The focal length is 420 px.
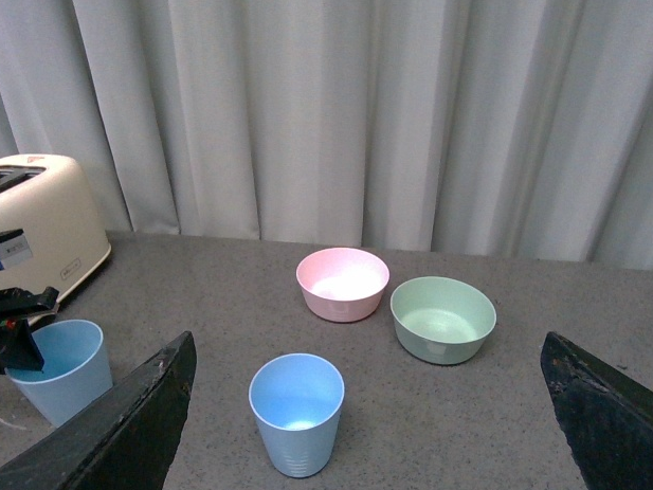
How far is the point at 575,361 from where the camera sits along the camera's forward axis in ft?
0.285

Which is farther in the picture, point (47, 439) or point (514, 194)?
point (514, 194)

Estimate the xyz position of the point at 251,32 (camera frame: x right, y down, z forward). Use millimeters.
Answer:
(-101, -285, 563)

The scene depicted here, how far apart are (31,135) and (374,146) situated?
0.531 meters

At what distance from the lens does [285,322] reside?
1.746 feet

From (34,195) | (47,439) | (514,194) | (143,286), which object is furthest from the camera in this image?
(514,194)

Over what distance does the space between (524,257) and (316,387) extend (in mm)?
506

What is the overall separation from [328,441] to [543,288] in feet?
1.376

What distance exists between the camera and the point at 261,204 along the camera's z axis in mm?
698

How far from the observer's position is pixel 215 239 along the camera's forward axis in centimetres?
71.9

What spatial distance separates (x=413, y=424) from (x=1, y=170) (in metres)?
0.597

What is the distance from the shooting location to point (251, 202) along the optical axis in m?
0.686

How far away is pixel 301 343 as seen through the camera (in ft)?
1.639

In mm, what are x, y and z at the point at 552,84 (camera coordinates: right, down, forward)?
(314, -223, 582)

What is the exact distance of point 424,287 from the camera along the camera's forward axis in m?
0.536

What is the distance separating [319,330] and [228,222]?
0.921 feet

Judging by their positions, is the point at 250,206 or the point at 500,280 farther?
the point at 250,206

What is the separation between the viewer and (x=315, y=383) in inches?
14.83

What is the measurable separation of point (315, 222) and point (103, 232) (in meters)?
0.324

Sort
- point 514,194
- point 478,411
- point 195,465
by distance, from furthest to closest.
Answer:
point 514,194
point 478,411
point 195,465

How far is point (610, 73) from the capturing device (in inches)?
21.42

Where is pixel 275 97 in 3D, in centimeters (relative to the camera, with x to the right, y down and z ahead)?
(-7.2, -20.8, 59.6)

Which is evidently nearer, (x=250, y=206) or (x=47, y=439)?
(x=47, y=439)
